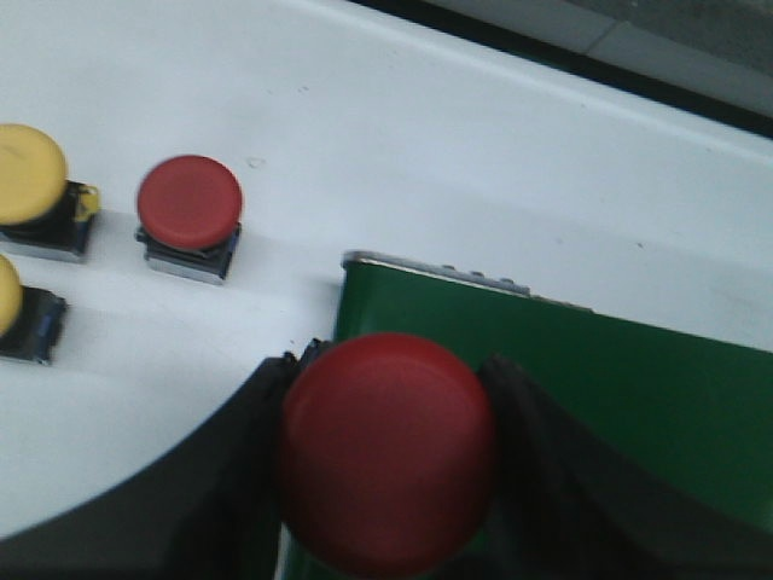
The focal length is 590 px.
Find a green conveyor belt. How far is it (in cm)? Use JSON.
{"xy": [580, 387], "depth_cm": 25.3}
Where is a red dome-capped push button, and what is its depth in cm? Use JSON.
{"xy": [387, 452], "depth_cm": 9.9}
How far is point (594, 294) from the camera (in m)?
0.348
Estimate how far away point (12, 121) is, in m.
0.287
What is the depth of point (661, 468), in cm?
25.3
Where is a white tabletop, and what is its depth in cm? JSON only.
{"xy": [483, 156], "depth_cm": 35.2}
